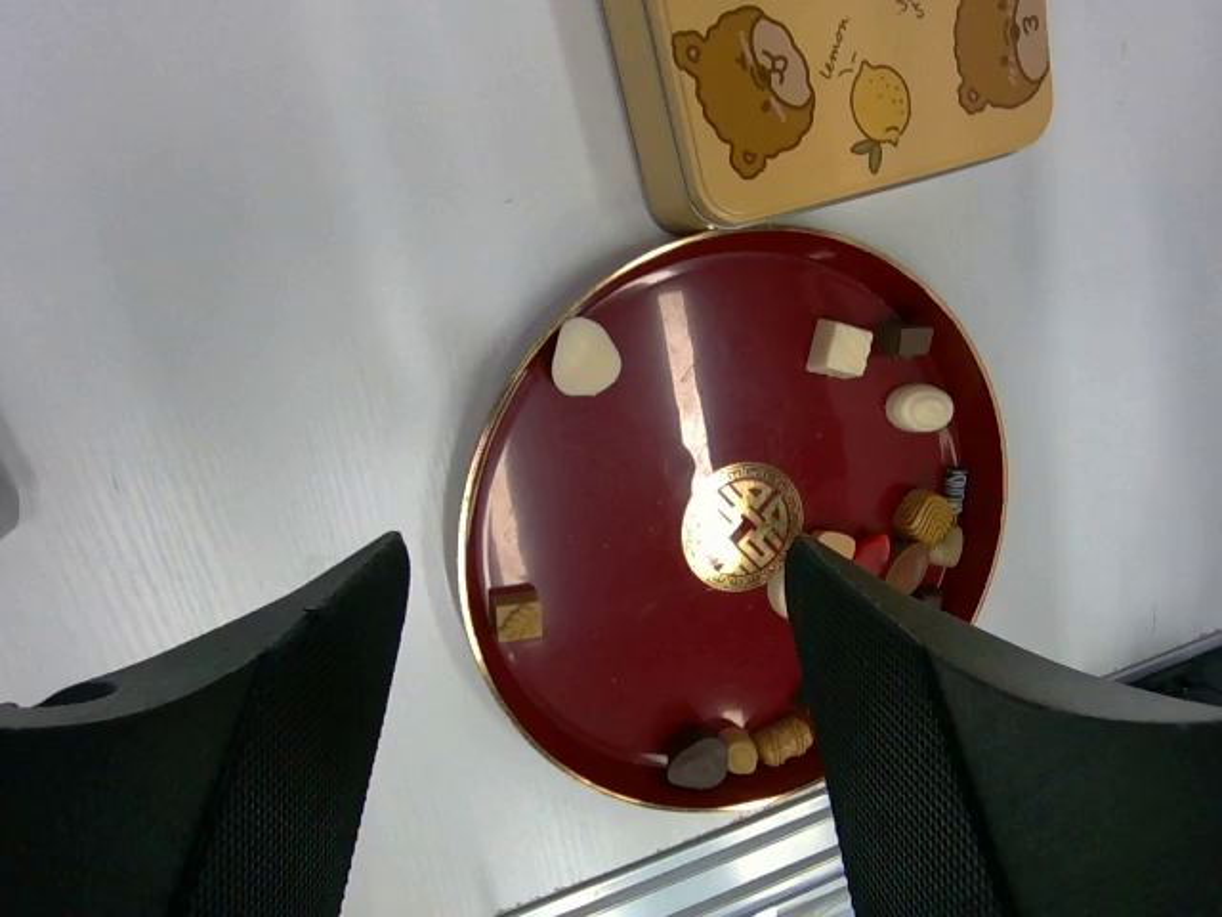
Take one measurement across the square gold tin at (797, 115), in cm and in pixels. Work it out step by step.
Physical size ≈ 19.1 cm
Edges: (629, 115), (1049, 115)
Size in pixels = 1049 - 629 = 420 px
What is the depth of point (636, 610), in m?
0.385
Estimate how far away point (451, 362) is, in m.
0.337
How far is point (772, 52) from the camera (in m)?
0.293
